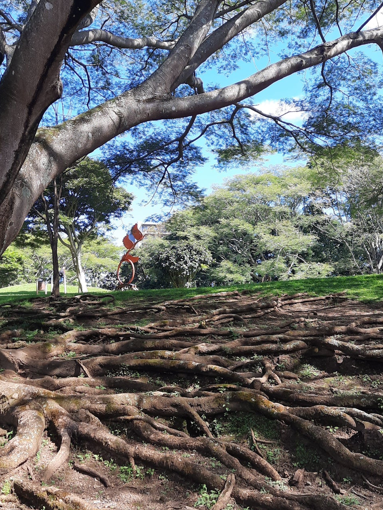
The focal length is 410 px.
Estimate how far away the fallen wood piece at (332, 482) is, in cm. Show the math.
Endpoints: (322, 470), (343, 494)
Physical span: about 19.8 cm
Span in the image = sqrt((343 - 322)^2 + (494 - 470)^2) = 32 px
Distance from the camera = focal length * physical span / span in the image = 410 * 19.8 / 32 = 253.7 cm
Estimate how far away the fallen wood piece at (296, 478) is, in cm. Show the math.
Endpoints: (299, 468), (299, 489)
Physical span: about 13.2 cm
Span in the image = 489 - 468 = 21 px
Distance from the camera = focal length * physical span / span in the image = 410 * 13.2 / 21 = 257.7 cm
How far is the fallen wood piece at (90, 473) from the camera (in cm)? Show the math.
Endpoints: (73, 463), (111, 484)
Physical span: about 29.1 cm
Span in the image = sqrt((111 - 73)^2 + (484 - 463)^2) = 43 px
Distance from the camera = focal length * physical span / span in the image = 410 * 29.1 / 43 = 277.5 cm
